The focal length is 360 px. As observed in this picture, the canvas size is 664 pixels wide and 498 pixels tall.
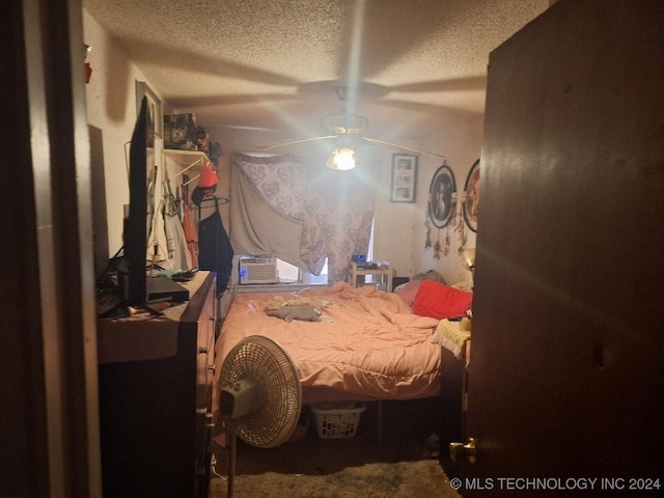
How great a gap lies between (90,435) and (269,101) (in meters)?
2.91

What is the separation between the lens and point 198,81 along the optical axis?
251 cm

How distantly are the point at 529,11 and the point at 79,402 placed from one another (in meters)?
2.02

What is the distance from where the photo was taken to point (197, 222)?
4121mm

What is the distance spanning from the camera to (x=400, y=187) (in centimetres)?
476

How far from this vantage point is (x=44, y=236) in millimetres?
447

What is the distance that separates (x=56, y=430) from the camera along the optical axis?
0.46 meters

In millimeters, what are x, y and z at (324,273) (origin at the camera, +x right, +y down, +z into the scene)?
(-105, 330, 4832)

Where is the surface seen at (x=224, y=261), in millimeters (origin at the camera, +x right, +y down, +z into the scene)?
(-1232, 149, 4102)

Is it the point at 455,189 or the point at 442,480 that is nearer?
the point at 442,480

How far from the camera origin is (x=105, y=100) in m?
1.66

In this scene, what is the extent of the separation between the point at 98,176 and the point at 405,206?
3888 mm

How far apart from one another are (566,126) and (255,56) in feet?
6.12

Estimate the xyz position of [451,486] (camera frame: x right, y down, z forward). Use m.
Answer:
(0.68, 1.34, 2.02)

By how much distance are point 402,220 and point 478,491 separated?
13.4 ft

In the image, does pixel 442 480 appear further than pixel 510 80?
Yes

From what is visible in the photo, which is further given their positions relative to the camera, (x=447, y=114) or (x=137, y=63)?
(x=447, y=114)

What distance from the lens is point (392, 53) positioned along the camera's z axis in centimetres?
197

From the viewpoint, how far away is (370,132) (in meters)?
4.23

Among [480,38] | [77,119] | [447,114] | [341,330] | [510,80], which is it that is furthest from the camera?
[447,114]

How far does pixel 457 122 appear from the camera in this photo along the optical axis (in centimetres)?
375

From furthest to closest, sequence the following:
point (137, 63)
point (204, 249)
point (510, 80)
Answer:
point (204, 249) → point (137, 63) → point (510, 80)

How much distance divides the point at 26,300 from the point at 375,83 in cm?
248
